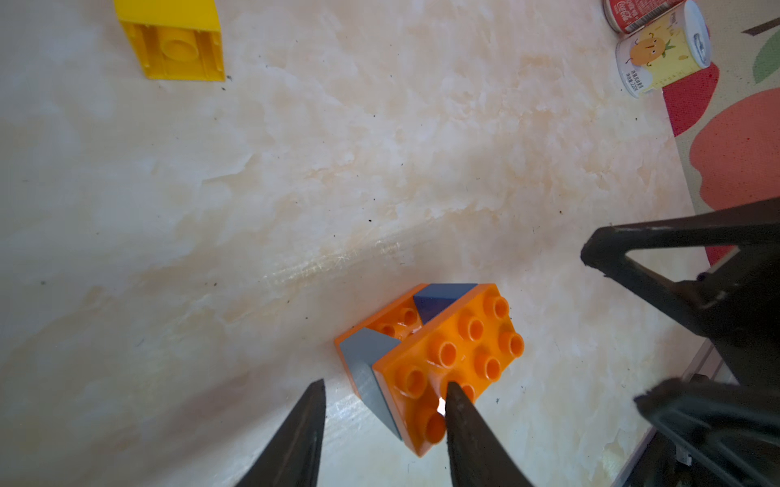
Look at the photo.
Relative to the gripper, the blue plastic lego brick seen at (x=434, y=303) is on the right.
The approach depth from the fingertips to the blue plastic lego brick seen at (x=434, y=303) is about 49 mm.
